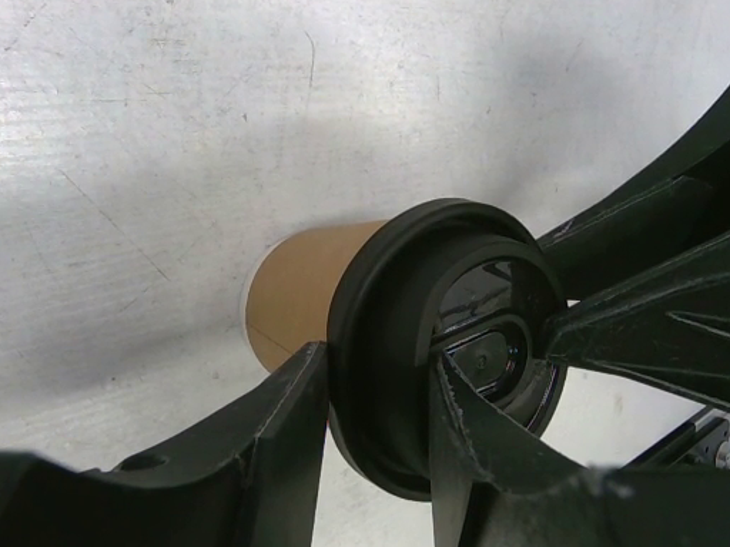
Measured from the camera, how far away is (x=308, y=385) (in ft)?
0.376

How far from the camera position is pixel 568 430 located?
367 millimetres

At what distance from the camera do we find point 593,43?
333mm

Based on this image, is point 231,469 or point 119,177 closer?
point 231,469

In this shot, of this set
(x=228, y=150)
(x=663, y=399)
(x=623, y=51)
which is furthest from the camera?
(x=663, y=399)

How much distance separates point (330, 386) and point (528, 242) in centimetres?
7.5

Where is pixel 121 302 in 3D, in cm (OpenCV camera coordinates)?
(-8.4, 1.0, 19.8)

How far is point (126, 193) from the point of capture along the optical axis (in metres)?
0.195

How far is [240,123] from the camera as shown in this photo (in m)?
0.215

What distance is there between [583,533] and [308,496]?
8.8 cm

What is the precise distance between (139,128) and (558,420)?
0.980 feet

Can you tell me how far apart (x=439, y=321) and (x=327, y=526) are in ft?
0.523

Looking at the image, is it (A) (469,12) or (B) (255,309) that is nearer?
(B) (255,309)

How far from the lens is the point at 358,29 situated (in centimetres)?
24.0

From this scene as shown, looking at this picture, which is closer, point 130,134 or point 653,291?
point 653,291

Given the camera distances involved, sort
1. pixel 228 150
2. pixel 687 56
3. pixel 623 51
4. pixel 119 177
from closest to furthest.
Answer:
pixel 119 177 < pixel 228 150 < pixel 623 51 < pixel 687 56

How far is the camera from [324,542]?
0.857ft

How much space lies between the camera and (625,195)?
0.617 ft

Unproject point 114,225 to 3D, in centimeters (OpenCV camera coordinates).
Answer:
(-8.4, -1.6, 19.4)

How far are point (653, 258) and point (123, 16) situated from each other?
0.656ft

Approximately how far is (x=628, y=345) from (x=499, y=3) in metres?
0.201

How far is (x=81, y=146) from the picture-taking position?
186 millimetres

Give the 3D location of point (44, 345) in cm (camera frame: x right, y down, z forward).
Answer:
(-10.4, 2.4, 18.6)
